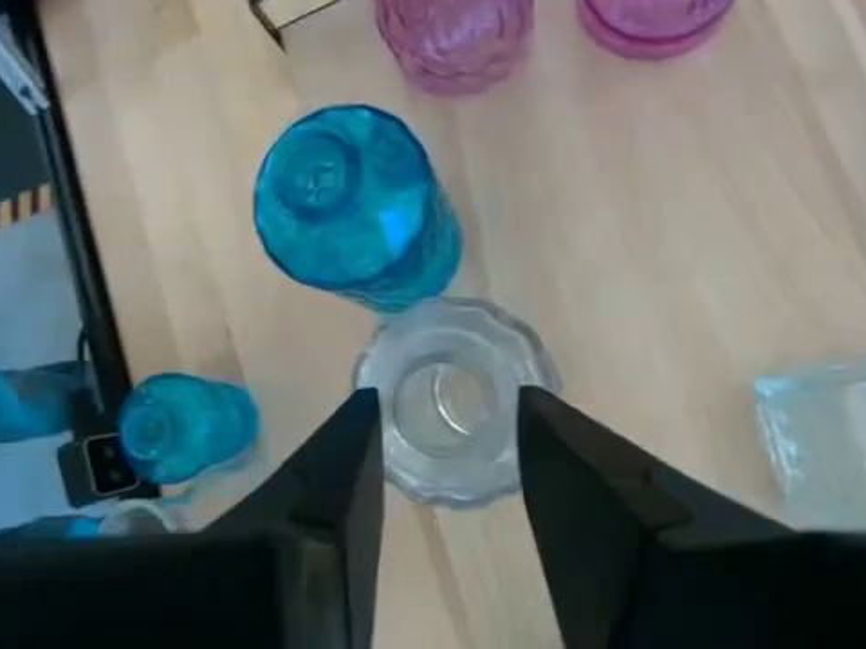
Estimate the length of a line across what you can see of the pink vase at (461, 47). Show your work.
Actual size ~ 6.0 cm
Edge pixels: (390, 47), (525, 47)
Size in pixels = 525 - 390 = 135 px
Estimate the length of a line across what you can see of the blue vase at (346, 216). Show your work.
Actual size ~ 5.9 cm
Edge pixels: (270, 254), (434, 175)
Size in pixels = sqrt((434 - 270)**2 + (254 - 175)**2) = 182 px
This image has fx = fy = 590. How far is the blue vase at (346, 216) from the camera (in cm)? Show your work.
Depth = focal length * actual size / size in pixels = 590 * 5.9 / 182 = 19.1 cm
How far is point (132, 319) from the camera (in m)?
0.473
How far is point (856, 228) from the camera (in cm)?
22.8
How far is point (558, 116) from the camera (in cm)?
26.0
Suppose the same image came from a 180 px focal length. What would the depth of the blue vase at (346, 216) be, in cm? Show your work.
Depth = focal length * actual size / size in pixels = 180 * 5.9 / 182 = 5.8 cm
